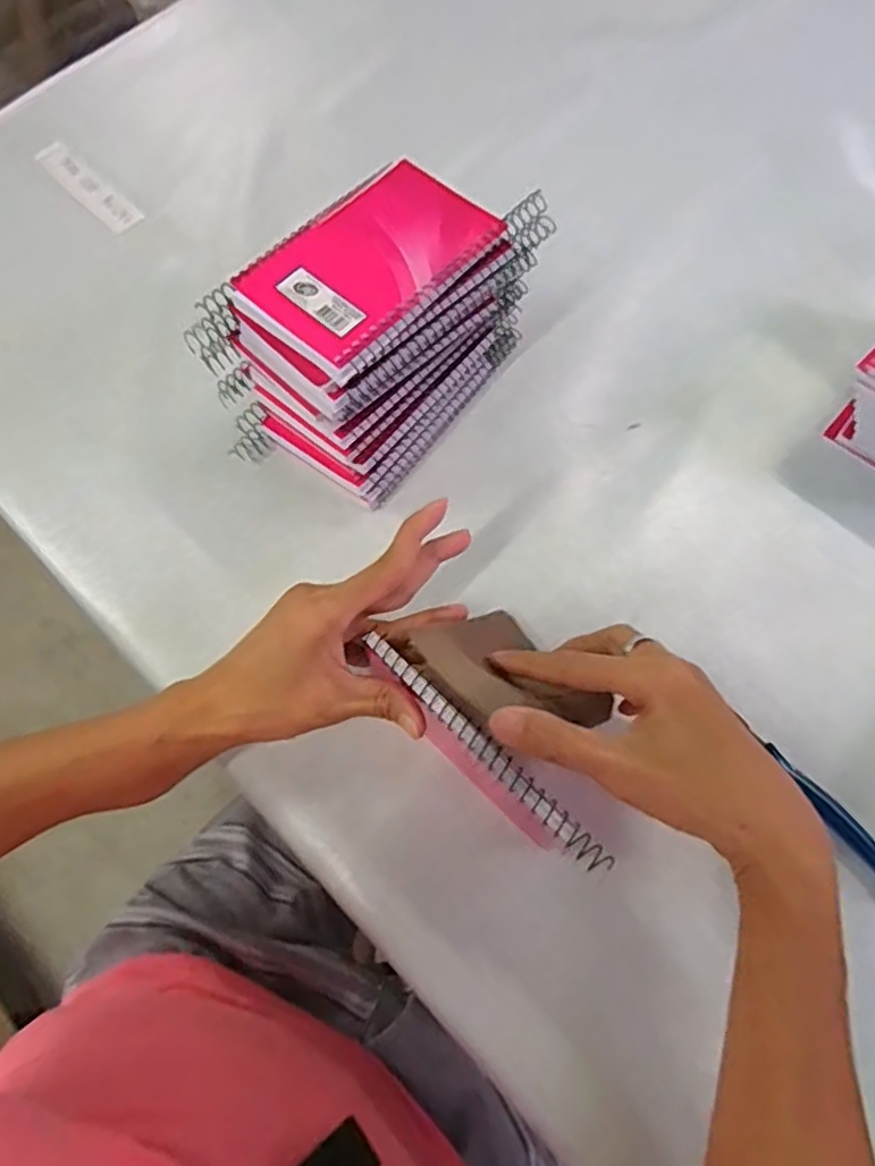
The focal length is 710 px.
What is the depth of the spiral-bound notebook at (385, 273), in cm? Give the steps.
Edge pixels: (278, 339), (462, 195)
Actual size ≈ 12.7 cm
Size in pixels = √((462 - 278)² + (339 - 195)²) = 234 px
Distance from the camera = focal length · actual size / size in pixels = 710 · 12.7 / 234 = 38.5 cm
